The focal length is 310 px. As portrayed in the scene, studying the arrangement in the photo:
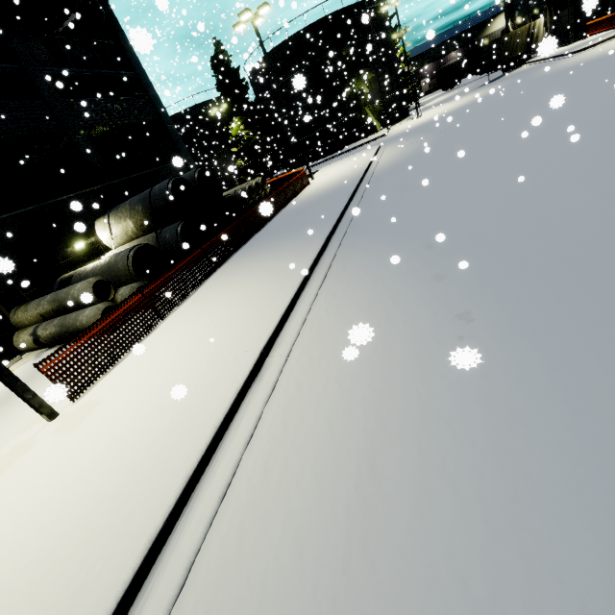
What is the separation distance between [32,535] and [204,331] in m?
4.04

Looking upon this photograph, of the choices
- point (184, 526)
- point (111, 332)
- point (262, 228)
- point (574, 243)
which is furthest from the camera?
point (262, 228)

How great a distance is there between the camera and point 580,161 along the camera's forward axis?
23.5 ft

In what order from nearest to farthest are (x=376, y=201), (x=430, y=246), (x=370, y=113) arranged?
(x=430, y=246) → (x=376, y=201) → (x=370, y=113)

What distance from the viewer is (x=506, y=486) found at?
2465 mm

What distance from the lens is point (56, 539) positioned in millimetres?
3529

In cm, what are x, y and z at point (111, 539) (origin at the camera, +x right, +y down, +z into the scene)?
(-205, 244, 323)

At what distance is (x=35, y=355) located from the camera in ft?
39.8

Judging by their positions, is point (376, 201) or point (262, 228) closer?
point (376, 201)

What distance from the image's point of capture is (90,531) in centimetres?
342

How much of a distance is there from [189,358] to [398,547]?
4.79 m

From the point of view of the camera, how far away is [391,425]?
11.0ft

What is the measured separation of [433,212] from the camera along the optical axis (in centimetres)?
817

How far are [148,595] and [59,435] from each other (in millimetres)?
4127

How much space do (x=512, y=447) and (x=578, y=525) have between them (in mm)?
640

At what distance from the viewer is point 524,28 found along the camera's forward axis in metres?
35.0

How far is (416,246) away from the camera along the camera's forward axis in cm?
686

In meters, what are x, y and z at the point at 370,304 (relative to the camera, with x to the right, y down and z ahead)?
(1.14, -0.06, 5.59)

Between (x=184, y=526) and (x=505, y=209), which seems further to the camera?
(x=505, y=209)

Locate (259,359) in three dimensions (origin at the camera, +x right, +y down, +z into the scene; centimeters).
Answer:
(-80, 88, 516)

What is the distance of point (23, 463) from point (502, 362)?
753 centimetres

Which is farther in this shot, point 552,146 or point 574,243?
point 552,146

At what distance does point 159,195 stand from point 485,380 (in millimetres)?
14731
